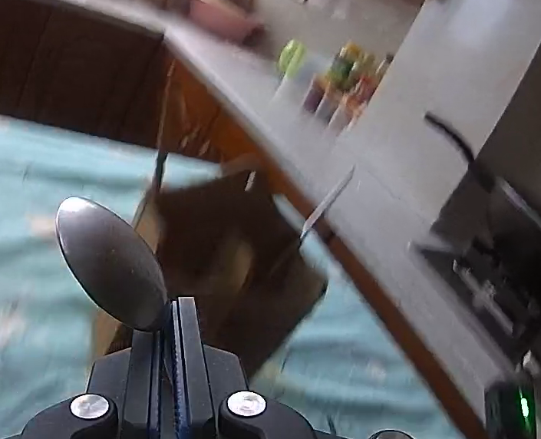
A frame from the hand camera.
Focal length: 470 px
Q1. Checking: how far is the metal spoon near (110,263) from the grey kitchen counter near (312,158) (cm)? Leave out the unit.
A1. 89.7

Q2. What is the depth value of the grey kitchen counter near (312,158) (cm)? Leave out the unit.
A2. 98.4

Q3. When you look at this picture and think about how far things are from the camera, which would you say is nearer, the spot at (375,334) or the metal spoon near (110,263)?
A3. metal spoon near (110,263)

